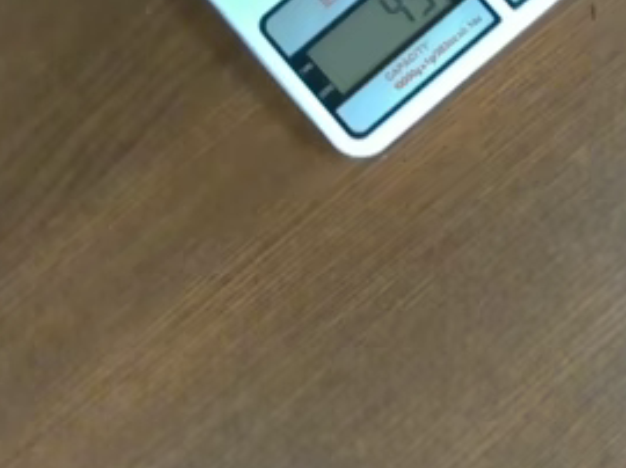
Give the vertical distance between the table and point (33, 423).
Its height is 0.0cm.

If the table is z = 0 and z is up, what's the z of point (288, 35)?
It's 2.1cm up.

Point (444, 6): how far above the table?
Its height is 1.8cm.

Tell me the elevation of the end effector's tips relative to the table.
The drop is 18.1cm.

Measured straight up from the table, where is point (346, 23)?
Its height is 2.0cm.

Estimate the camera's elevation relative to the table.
It's 27.9cm up.

